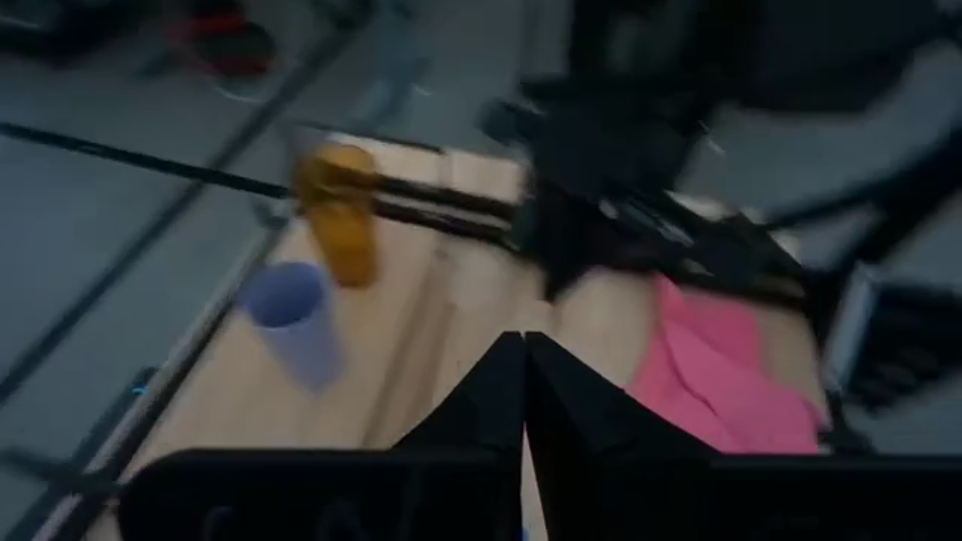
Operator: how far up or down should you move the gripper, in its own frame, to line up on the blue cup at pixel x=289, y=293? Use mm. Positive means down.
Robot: 121
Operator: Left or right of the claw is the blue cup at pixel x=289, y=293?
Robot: left
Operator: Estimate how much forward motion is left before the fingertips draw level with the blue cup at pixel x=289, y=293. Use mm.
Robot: 334
